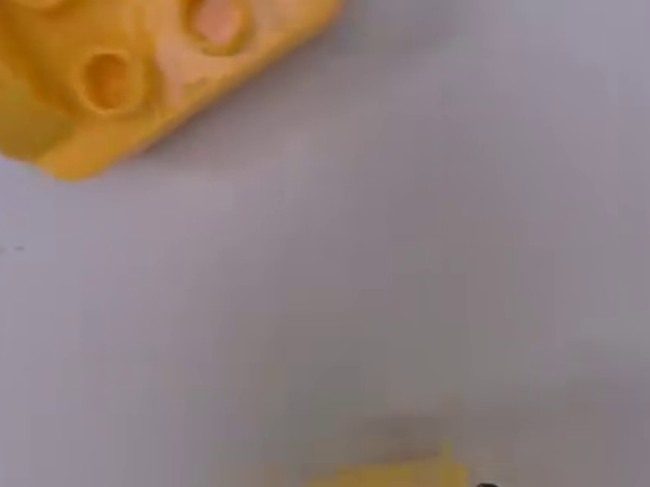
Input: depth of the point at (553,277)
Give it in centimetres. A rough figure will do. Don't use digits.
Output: Eleven centimetres.
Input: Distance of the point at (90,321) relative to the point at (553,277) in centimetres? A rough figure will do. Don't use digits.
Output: Nine centimetres.
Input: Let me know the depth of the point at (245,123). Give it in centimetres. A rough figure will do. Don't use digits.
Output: Eleven centimetres.
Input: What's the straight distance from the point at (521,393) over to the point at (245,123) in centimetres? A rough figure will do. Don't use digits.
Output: Seven centimetres.
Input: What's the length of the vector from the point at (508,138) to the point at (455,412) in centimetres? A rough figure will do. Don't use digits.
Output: Five centimetres.
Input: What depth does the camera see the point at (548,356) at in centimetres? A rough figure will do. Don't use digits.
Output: Eleven centimetres.
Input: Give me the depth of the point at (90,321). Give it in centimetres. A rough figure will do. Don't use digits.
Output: Twelve centimetres.
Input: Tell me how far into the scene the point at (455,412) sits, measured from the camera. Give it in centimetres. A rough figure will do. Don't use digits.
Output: Twelve centimetres.
